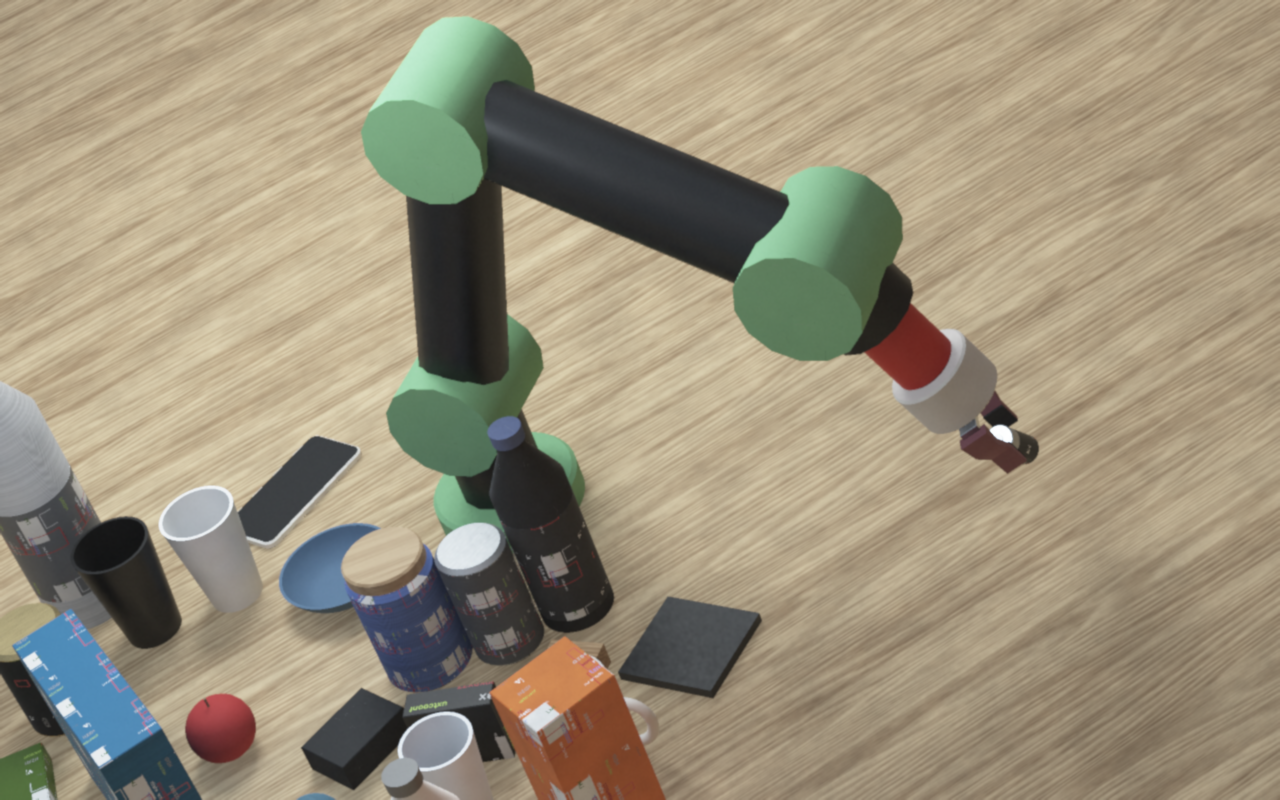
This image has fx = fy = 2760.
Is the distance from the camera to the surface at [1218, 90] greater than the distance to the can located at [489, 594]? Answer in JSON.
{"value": true}

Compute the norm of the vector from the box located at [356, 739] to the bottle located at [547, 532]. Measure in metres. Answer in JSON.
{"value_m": 0.25}

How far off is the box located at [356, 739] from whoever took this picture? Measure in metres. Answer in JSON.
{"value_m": 2.41}

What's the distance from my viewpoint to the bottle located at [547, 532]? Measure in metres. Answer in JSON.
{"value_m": 2.41}

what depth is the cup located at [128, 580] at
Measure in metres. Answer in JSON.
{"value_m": 2.57}

